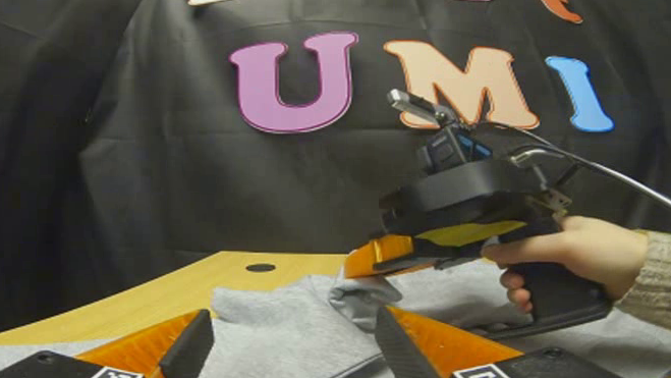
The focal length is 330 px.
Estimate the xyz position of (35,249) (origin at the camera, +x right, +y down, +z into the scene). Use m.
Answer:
(-0.618, 0.144, 0.450)

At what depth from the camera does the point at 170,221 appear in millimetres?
683

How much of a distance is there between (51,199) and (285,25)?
0.72m

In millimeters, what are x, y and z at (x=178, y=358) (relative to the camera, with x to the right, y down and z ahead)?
(-56, 72, 95)

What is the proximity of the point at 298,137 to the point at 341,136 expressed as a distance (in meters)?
0.09

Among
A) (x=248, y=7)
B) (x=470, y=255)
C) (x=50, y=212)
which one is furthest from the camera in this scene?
(x=248, y=7)

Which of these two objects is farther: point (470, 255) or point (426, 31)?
point (426, 31)

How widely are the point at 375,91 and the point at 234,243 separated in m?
0.49

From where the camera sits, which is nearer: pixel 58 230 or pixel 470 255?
pixel 470 255

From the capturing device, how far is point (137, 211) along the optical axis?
0.67 meters

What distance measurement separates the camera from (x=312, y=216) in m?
0.67

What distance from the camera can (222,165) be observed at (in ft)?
2.21

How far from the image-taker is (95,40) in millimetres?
576

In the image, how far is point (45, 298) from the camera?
18.06 inches

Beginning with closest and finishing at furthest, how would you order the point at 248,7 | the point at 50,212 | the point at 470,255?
the point at 470,255 < the point at 50,212 < the point at 248,7

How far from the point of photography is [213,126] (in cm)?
67.7

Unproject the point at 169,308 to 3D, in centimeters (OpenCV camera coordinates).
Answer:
(-18.7, 15.7, 31.5)

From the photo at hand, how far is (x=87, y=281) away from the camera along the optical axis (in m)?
0.60

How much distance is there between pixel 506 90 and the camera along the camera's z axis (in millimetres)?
691

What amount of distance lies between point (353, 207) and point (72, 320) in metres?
0.55

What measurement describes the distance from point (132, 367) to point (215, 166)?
639 millimetres

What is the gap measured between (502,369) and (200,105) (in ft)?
2.49

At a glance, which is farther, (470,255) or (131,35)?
(131,35)
